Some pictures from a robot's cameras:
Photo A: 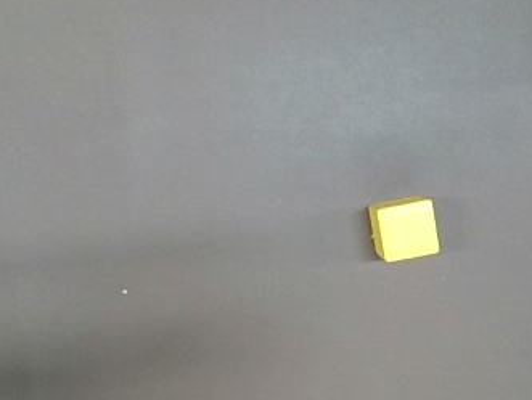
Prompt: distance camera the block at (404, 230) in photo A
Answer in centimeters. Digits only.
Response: 54.6

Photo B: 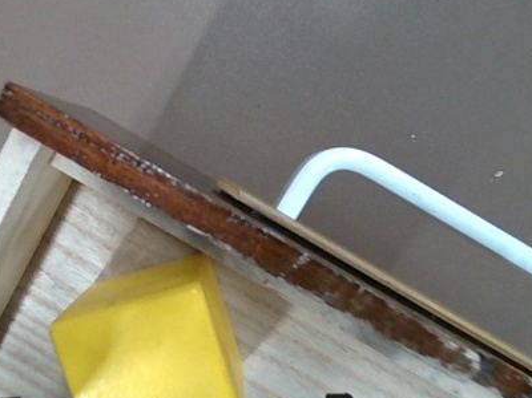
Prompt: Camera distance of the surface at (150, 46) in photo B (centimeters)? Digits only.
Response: 29.3

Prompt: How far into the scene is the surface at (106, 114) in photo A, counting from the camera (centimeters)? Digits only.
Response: 58.7

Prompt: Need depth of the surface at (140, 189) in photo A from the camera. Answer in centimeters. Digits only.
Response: 59.1

